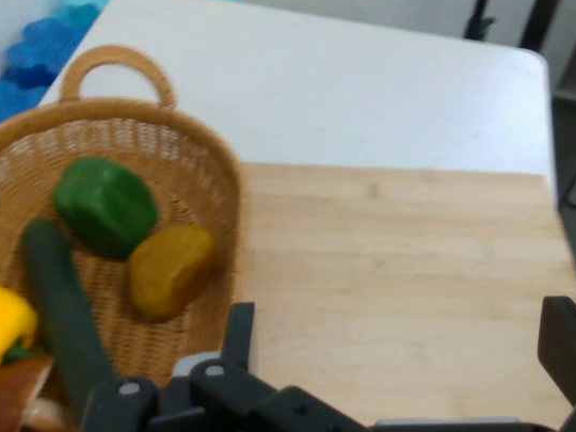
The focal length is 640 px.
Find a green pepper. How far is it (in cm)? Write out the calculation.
Position in the image: (107, 205)
Edge pixels: (68, 166), (142, 240)
Apparent span = √((142 - 68)² + (240 - 166)²) = 105 px
True span ≈ 8.9 cm
Distance from the camera = focal length × true span / apparent span = 640 × 8.9 / 105 = 54.2 cm
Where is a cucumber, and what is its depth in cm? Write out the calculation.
Position in the image: (62, 304)
Edge pixels: (41, 324), (89, 307)
Apparent span = √((89 - 41)² + (324 - 307)²) = 51 px
True span ≈ 3.8 cm
Distance from the camera = focal length × true span / apparent span = 640 × 3.8 / 51 = 47.7 cm
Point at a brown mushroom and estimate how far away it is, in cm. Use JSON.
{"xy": [10, 405], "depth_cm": 43.8}
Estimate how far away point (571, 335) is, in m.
0.164
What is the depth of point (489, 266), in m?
0.628
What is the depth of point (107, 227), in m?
0.550
